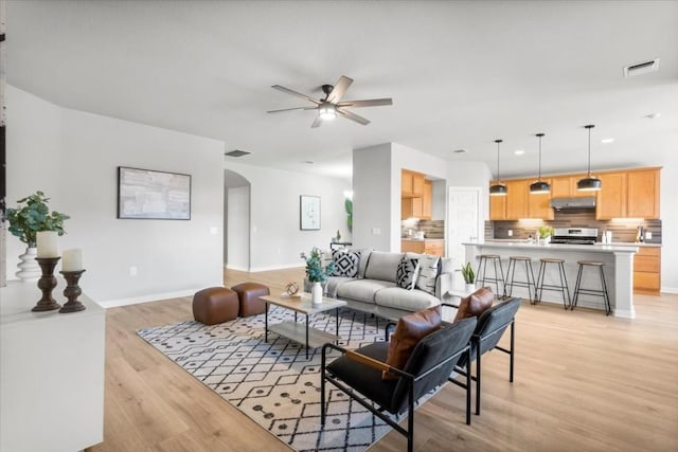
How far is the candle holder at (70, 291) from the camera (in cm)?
170.3
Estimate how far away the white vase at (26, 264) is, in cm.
257.6
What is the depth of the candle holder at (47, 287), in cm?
169.5
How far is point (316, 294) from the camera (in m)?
3.309
